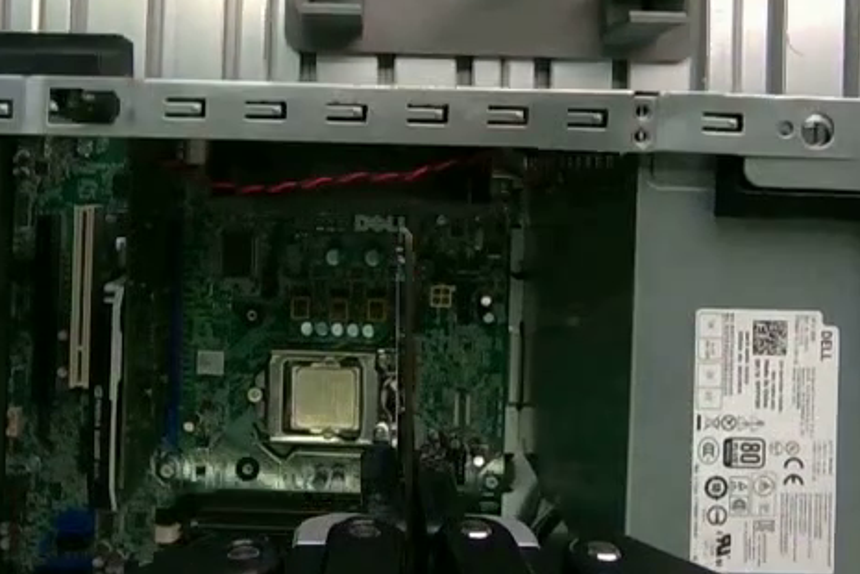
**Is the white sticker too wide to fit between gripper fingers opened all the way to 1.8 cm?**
Yes.

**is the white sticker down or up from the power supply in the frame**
down

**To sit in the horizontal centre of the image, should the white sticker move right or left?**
left

